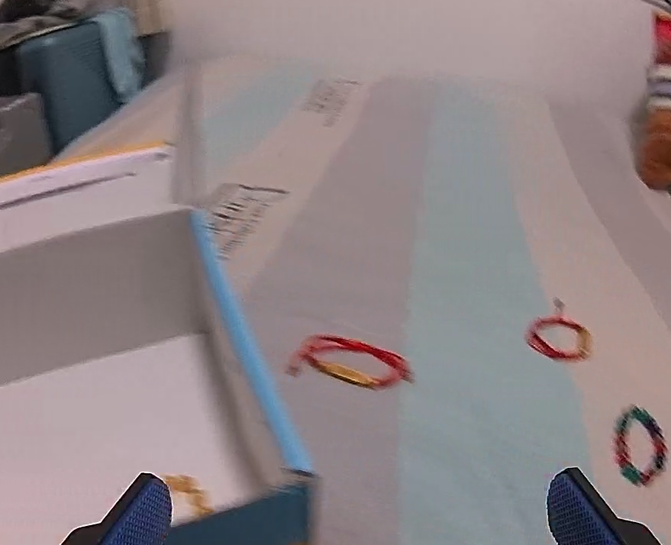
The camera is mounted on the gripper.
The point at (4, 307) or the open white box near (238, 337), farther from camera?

From the camera's viewpoint, the farther of the point at (4, 307) and the open white box near (238, 337) is the point at (4, 307).

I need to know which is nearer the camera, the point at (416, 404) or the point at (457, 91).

Between the point at (416, 404) and the point at (457, 91), the lens is nearest to the point at (416, 404).

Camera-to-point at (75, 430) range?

In this image, the depth of the point at (75, 430) is roughly 29.5 centimetres.

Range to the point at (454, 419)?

The depth of the point at (454, 419) is 32.1 centimetres.

